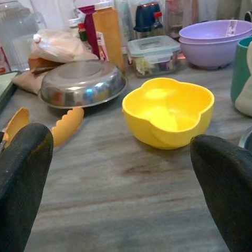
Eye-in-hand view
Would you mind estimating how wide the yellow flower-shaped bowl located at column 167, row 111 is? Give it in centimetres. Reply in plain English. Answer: roughly 10.3 cm
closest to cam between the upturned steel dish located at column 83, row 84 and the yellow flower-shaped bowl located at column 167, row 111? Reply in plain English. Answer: The yellow flower-shaped bowl.
